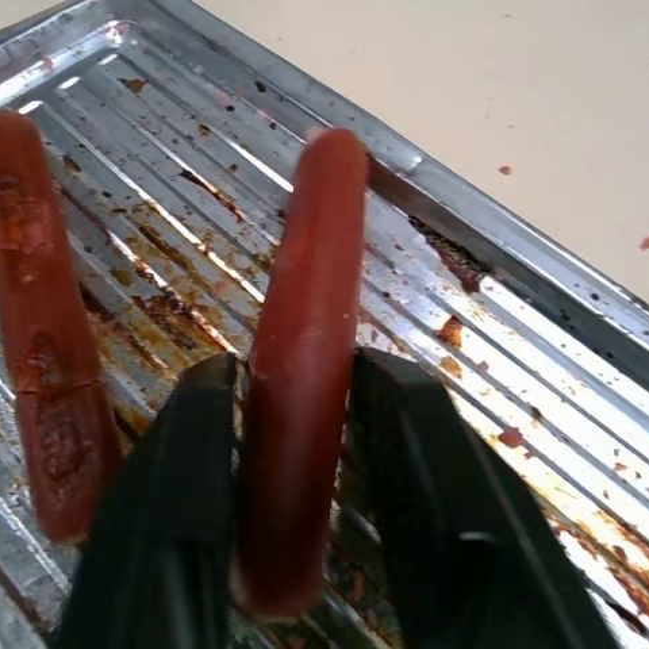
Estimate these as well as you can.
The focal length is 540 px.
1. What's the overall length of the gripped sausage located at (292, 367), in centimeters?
9.2 centimeters
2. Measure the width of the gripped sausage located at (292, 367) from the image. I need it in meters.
0.018 meters
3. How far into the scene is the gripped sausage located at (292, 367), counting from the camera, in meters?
0.093 meters
